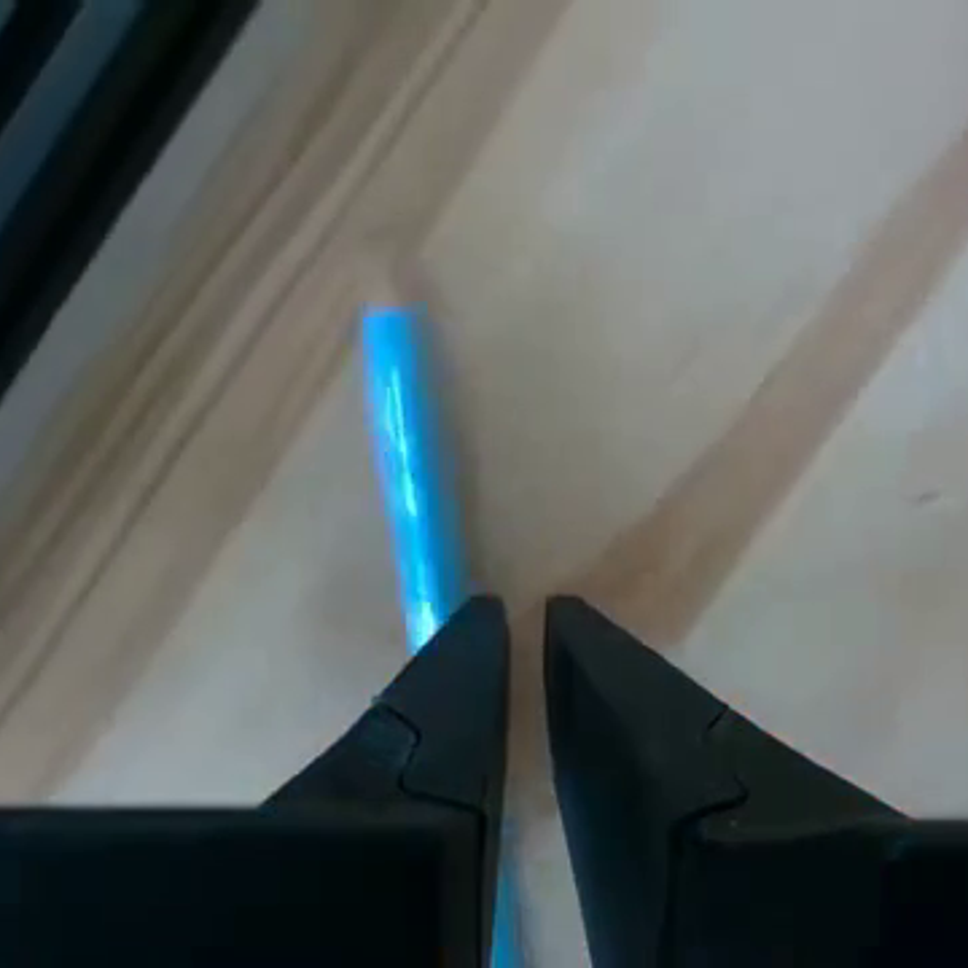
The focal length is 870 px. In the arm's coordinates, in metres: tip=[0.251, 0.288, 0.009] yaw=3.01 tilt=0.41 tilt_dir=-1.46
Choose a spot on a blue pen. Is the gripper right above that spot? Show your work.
Blue pen: at (415, 471)
Spot straight below the gripper: (536, 638)
Offset right in the picture ≈ -0.014 m
Offset up in the picture ≈ 0.021 m
Picture right, in the arm's axes = (cos(yaw), sin(yaw)) = (cos(3.01), sin(3.01)) = (-0.991, 0.131)
Picture up, in the arm's axes = (-sin(yaw), cos(yaw)) = (-0.131, -0.991)
Move = offset right × picture right + offset up × picture up = -0.014 × (-0.991, 0.131) + 0.021 × (-0.131, -0.991) = (0.011, -0.023) m
New position = tip + move = (0.251, 0.288) + (0.011, -0.023) = (0.262, 0.265) m
Length of the move = √(0.011² + (-0.023)²) = 0.025 m
Lined up (within 0.02 m)? 0.025 ≥ 0.02, so no
